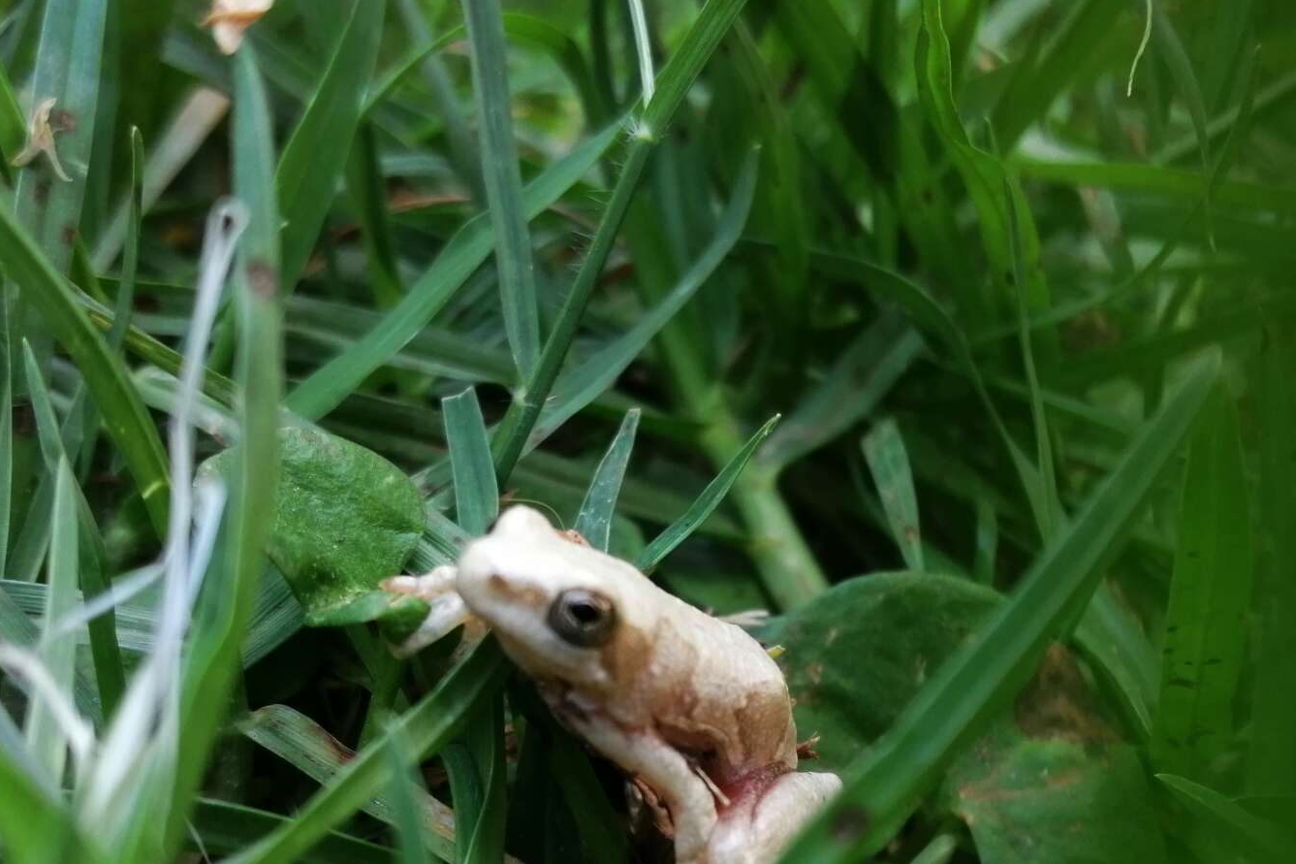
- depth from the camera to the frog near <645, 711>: 9.6 centimeters.
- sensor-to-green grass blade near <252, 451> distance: 7.1 centimeters.
